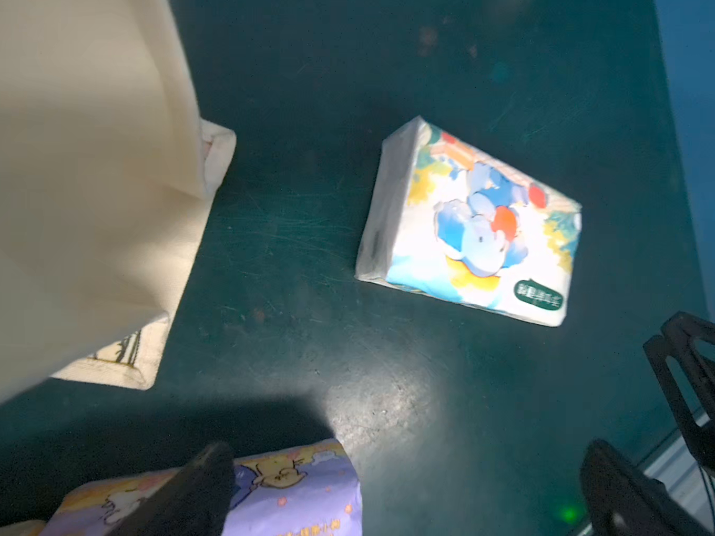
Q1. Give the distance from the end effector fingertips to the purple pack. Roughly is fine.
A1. 119 millimetres.

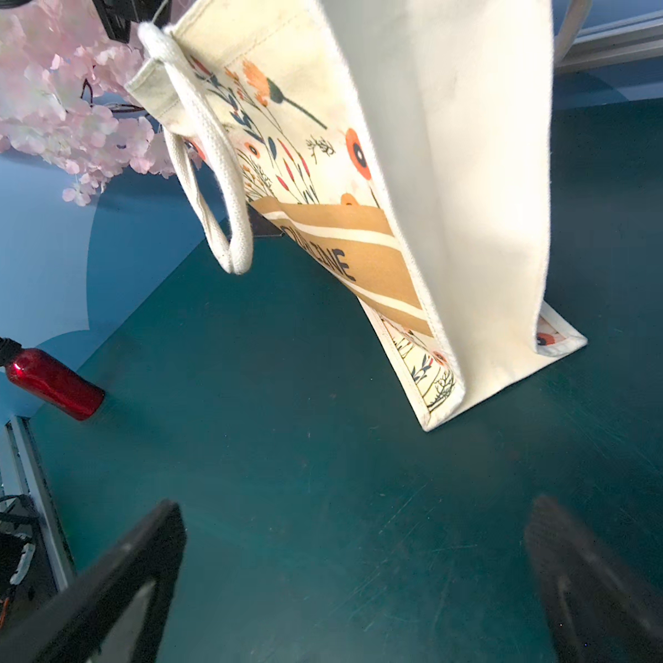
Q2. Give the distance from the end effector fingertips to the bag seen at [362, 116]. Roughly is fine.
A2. 156 millimetres.

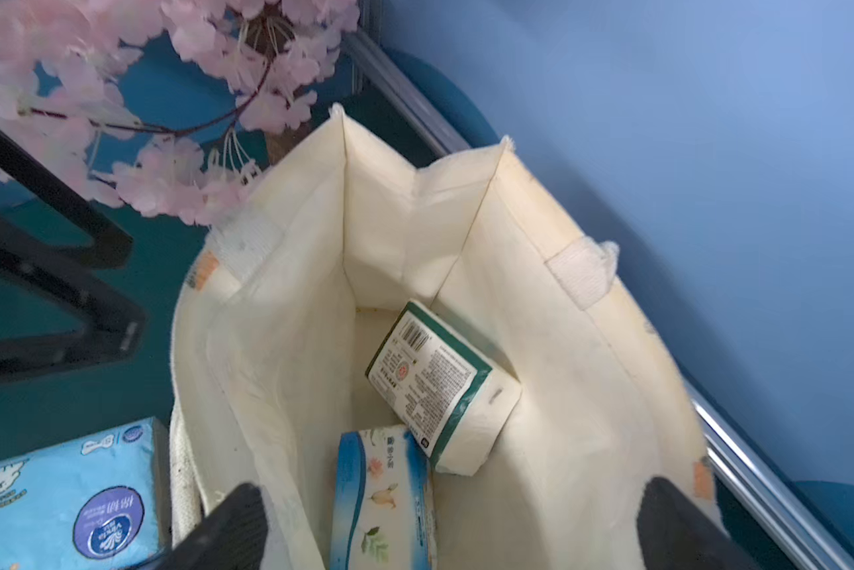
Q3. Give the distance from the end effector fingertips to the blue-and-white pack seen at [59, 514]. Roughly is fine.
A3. 406 millimetres.

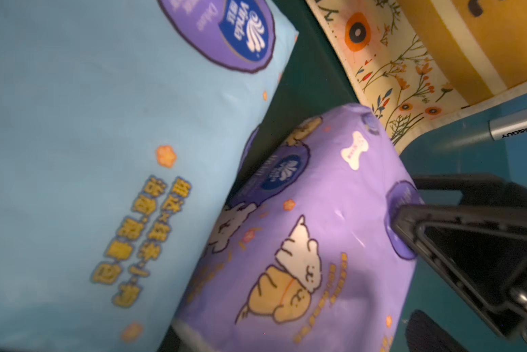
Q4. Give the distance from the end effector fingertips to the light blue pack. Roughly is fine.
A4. 96 millimetres.

